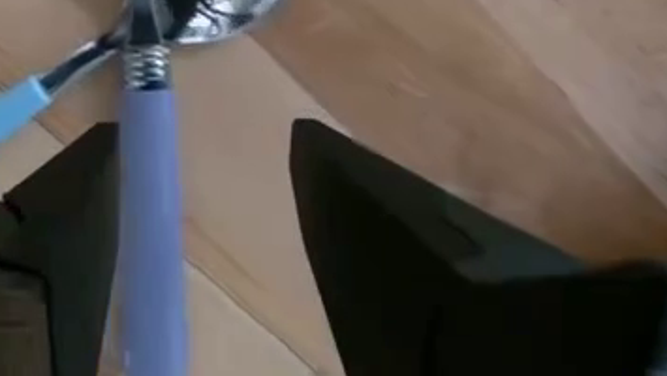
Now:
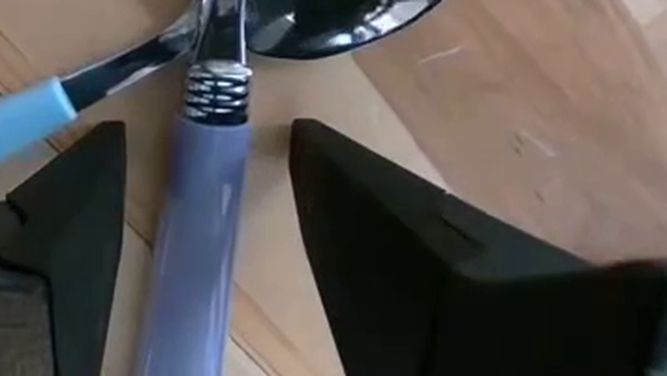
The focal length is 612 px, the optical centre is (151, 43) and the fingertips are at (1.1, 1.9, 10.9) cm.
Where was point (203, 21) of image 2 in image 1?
[130, 19]
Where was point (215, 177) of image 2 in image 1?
[155, 133]
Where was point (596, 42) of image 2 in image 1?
[438, 5]
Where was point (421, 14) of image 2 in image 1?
out of view
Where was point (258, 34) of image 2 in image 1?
[169, 23]
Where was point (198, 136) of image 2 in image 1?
[138, 100]
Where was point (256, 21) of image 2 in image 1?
[165, 14]
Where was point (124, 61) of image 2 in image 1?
[80, 55]
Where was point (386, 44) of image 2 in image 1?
[268, 22]
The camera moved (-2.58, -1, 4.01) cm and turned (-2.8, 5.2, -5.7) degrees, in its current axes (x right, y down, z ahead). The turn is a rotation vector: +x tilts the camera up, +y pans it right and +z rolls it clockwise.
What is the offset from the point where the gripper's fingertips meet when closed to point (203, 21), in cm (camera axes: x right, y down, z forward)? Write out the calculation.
Same point in image 1: (130, 19)
Lens distortion: small
Without the rotation = (130, 19) rotated by (2.8, -5.2, 5.7) degrees = (78, -16)
Shift in x = 78 - 203 = -125 px
Pixels from centre = 78 - 151 = -73 px
Depth = (focal length * move right - pixels from centre * move ahead) / shift = (612 * (-2.58) - (-73) * 4.01) / (-125) = (-1578.96 - (-292.73)) / (-125) = -1286.23 / (-125) = 10.3 cm
Right of the camera = (x - centre x) * depth / focal length = (203 - 151) * 10.3 / 612 = 0.9 cm
Down from the camera = (y - centre y) * depth / focal length = (21 - 43) * 10.3 / 612 = -0.4 cm
Offset = (right, down, depth) - fingertips = (0.9, -0.4, 10.3) - (1.1, 1.9, 10.9) = (-0.2, -2.3, -0.6) cm
Would the fingertips close on that exact spot? no
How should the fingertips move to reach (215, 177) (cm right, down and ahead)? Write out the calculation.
Same point in image 1: (155, 133)
Lens distortion: small
Without the rotation = (155, 133) rotated by (2.8, -5.2, 5.7) degrees = (92, 100)
Shift in x = 92 - 215 = -123 px
Pixels from centre = 92 - 151 = -59 px
Depth = (focal length * move right - pixels from centre * move ahead) / shift = (612 * (-2.58) - (-59) * 4.01) / (-123) = (-1578.96 - (-236.59)) / (-123) = -1342.37 / (-123) = 10.9 cm
Right of the camera = (x - centre x) * depth / focal length = (215 - 151) * 10.9 / 612 = 1.1 cm
Down from the camera = (y - centre y) * depth / focal length = (177 - 43) * 10.9 / 612 = 2.4 cm
Offset = (right, down, depth) - fingertips = (1.1, 2.4, 10.9) - (1.1, 1.9, 10.9) = (0.0, 0.5, 0.0) cm
Would the fingertips close on that exact spot? yes
